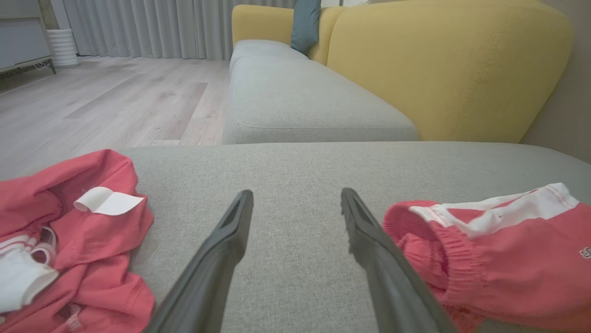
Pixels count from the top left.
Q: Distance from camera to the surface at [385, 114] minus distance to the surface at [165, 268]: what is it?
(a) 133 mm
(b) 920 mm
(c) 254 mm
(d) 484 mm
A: (d)
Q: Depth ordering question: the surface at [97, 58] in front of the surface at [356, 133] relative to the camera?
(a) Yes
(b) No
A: (b)
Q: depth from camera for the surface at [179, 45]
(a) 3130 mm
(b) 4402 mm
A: (a)
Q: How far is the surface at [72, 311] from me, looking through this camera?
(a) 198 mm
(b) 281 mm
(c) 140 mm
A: (c)
